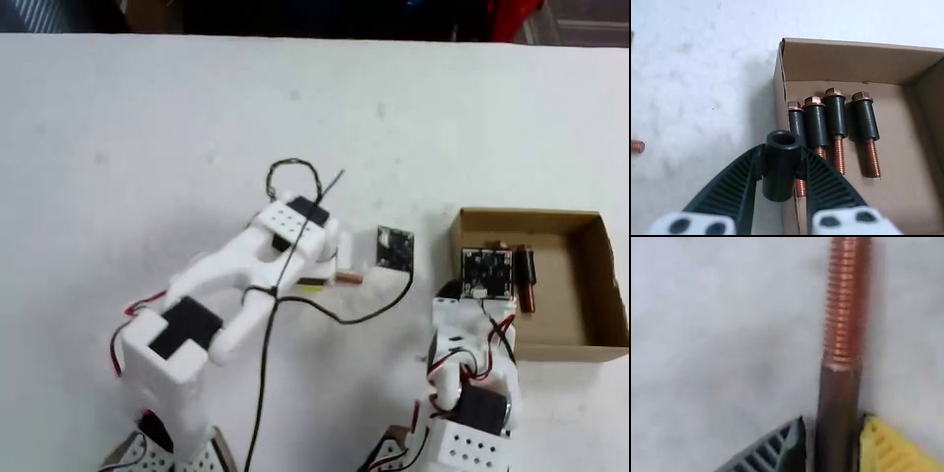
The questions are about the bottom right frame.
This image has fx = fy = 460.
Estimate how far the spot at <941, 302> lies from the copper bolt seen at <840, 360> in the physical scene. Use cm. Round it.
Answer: 3cm.
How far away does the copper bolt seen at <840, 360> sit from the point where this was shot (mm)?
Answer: 119mm.
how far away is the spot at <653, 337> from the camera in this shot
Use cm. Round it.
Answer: 13cm.
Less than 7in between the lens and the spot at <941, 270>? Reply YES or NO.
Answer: YES.
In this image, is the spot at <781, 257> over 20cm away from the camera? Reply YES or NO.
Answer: NO.
